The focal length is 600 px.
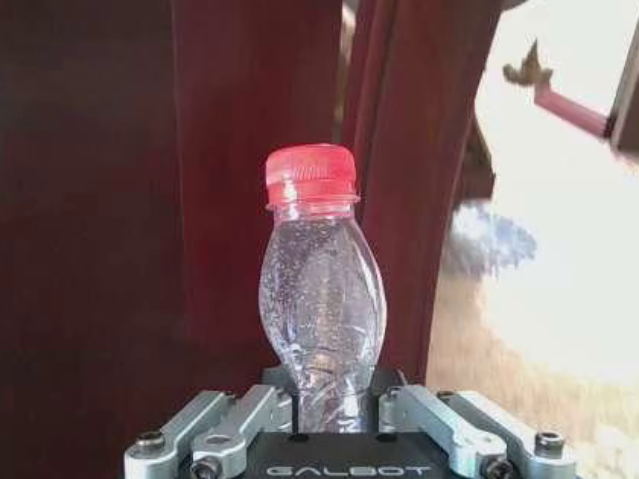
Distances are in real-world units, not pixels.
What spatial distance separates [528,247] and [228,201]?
83.1cm

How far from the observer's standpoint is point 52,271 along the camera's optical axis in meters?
0.73

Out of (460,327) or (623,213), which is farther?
(623,213)

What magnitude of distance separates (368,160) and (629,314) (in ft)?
3.16

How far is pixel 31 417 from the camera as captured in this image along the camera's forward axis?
2.249ft

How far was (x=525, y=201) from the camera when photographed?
1551 mm

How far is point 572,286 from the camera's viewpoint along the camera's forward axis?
119.7 centimetres

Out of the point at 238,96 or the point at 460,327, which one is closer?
the point at 238,96

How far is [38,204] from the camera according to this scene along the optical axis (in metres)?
0.69

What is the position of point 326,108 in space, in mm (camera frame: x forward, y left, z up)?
(705, -8, 154)

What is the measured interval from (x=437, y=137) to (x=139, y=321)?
0.55 metres

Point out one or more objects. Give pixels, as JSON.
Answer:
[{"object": "bottle", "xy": [321, 279]}]

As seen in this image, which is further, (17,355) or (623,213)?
(623,213)

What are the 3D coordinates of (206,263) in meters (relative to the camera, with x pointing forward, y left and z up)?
(0.763, 0.146, -0.032)

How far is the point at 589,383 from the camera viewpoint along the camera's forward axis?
3.096 ft

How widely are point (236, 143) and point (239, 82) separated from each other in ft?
0.23

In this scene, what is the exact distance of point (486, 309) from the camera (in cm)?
110.4

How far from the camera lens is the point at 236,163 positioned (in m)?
0.71
